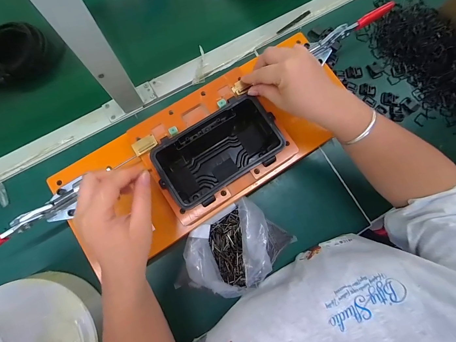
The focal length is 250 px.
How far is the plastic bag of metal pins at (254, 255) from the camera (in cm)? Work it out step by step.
Edges: (248, 198), (175, 287)
Physical size: about 18.8 cm
Size in the image = sqrt((248 - 175)^2 + (287 - 198)^2) = 115 px
Depth = focal length * physical size / size in the image = 250 * 18.8 / 115 = 40.9 cm
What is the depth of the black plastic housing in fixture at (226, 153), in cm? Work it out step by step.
Edges: (164, 187), (269, 117)
Physical size: about 19.6 cm
Size in the image = sqrt((269 - 164)^2 + (187 - 117)^2) = 126 px
Depth = focal length * physical size / size in the image = 250 * 19.6 / 126 = 38.9 cm
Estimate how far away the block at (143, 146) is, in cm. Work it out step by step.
Edges: (133, 150), (155, 138)
Physical size: about 3.5 cm
Size in the image = sqrt((155 - 133)^2 + (150 - 138)^2) = 25 px
Depth = focal length * physical size / size in the image = 250 * 3.5 / 25 = 35.0 cm
